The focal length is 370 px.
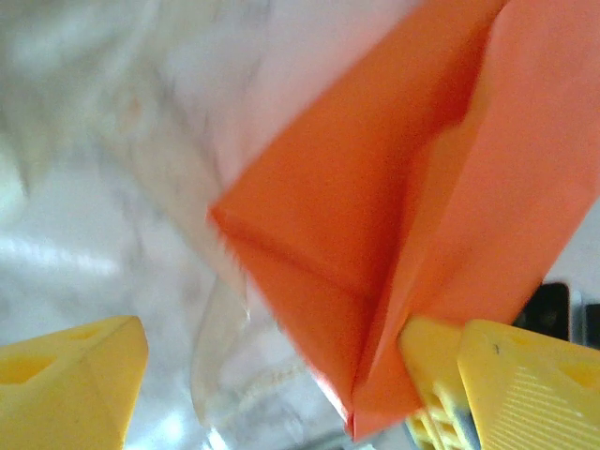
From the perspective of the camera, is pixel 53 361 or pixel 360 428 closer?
pixel 53 361

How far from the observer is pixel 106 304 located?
0.461 ft

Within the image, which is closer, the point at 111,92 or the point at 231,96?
the point at 111,92

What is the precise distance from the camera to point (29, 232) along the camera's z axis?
4.32 inches

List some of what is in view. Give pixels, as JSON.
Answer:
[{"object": "orange paper", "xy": [375, 207]}]

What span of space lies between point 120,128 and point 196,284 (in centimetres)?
8.0

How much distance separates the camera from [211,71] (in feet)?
0.396

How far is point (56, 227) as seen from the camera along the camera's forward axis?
0.114 metres

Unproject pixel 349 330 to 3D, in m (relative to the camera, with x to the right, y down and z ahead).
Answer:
(0.020, 0.042, 0.144)

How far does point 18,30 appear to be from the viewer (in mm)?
86

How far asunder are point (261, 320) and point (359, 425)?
87 millimetres

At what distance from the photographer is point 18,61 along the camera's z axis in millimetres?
89

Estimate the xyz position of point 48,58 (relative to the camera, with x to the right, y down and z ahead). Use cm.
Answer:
(-6.3, -4.2, 9.2)

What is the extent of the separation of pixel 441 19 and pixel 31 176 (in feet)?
0.581

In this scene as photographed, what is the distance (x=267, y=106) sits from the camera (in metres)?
0.142

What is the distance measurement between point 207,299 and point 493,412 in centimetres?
13.1

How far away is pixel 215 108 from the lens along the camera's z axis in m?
0.128

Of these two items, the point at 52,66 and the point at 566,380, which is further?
the point at 52,66
